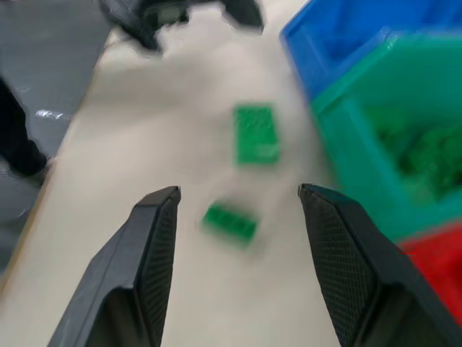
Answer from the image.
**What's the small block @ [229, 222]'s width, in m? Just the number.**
0.015

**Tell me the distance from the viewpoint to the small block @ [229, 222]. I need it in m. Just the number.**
0.176

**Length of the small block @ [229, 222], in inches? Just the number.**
1.3

